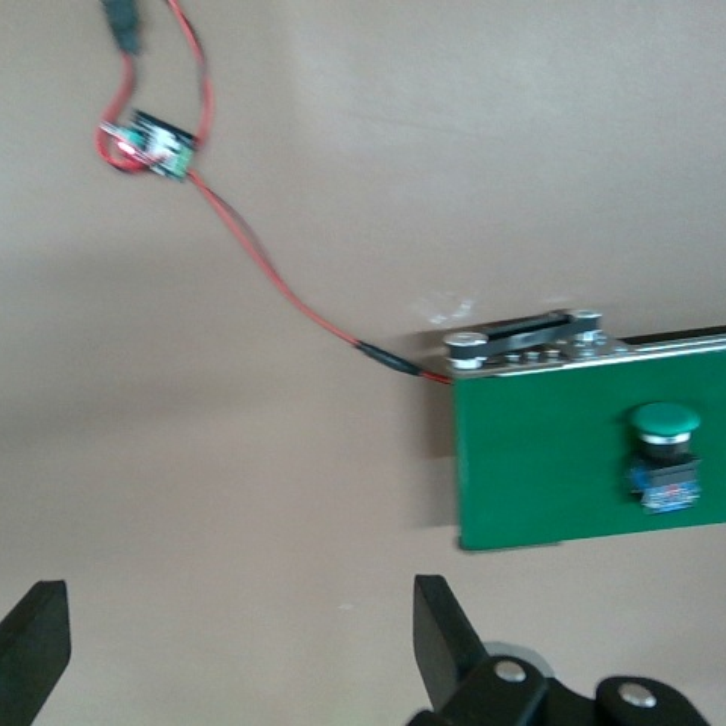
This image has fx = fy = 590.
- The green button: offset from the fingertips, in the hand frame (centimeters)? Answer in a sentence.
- Expressed in the hand's own frame, the displacement to the green button is 28.6 cm right, 0.2 cm up and 26.4 cm forward.
